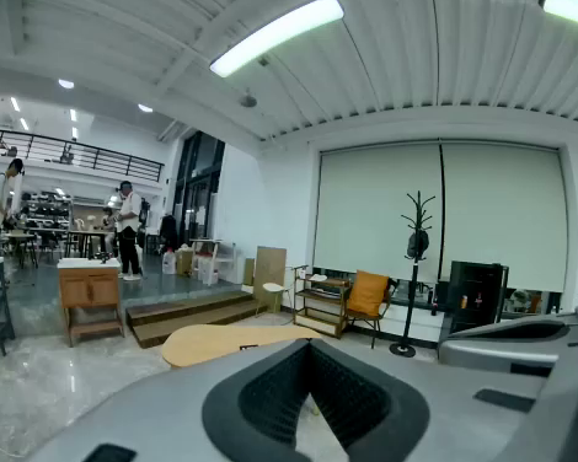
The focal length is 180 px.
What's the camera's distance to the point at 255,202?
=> 3.49 metres
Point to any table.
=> 210,339
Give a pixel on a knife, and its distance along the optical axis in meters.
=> Knife not visible
